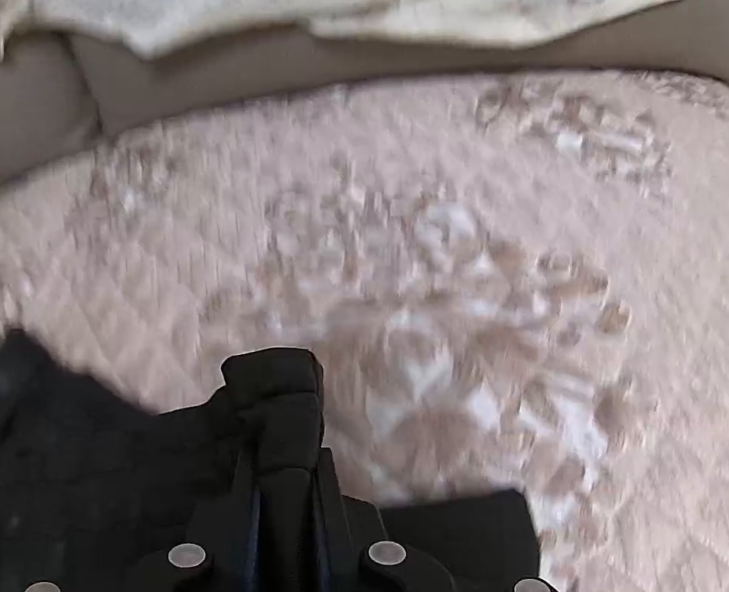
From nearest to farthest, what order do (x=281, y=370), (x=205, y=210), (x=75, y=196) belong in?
1. (x=281, y=370)
2. (x=205, y=210)
3. (x=75, y=196)

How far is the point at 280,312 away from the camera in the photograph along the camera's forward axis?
0.228m

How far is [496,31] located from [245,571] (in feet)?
1.248

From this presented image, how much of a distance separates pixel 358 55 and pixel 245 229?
182 mm

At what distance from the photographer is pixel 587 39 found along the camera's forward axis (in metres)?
0.339

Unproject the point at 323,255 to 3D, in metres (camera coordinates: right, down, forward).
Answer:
(-0.021, -0.022, 0.249)

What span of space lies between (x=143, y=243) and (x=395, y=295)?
0.573ft

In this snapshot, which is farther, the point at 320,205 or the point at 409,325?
the point at 320,205

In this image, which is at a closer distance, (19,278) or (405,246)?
(405,246)

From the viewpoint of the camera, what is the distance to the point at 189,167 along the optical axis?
0.334 m

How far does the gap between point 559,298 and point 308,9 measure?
26.2cm

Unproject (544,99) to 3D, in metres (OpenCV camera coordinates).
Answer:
(0.147, -0.156, 0.334)

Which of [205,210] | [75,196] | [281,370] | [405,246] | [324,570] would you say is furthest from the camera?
[75,196]

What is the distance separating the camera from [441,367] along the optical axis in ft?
0.647

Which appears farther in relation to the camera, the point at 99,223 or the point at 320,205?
the point at 99,223

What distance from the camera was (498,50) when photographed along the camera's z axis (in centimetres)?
34.6

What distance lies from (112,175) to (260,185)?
16.1 cm

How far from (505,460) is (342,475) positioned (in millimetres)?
63

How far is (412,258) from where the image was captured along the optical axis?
0.240 metres

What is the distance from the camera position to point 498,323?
20.8 centimetres

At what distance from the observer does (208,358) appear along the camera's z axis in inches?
8.54

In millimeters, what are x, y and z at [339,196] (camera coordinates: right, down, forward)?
(-14, -60, 280)

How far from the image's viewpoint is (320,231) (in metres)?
0.262
